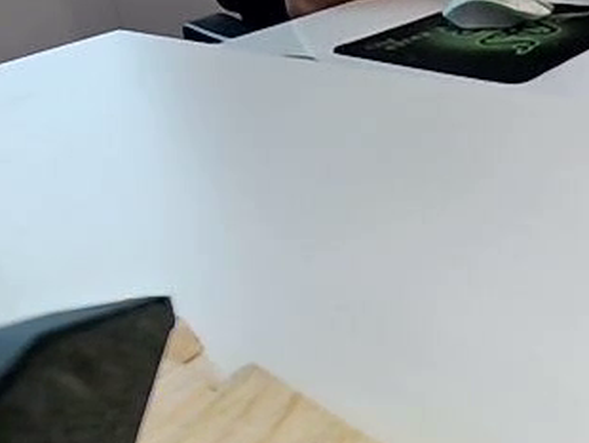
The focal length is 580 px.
The range from the camera to pixel column 532, row 246 is 26.9 cm.
The range from the camera to pixel column 263, row 229 is 33.1 cm.
The image puts pixel column 479, row 360 at a depth of 20.8 cm.
